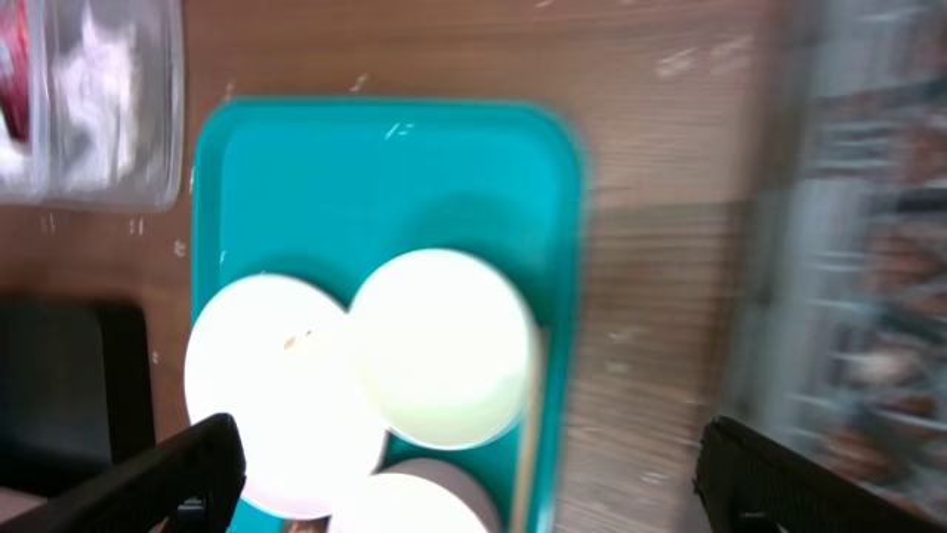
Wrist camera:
Q: please estimate depth for the round white ceramic bowl at (446,333)
A: 28.1 cm, roughly.
Q: Which direction and how far sideways to align the fingertips with the round white ceramic bowl at (446,333)?
A: Roughly 1.5 cm to the left for the round white ceramic bowl at (446,333).
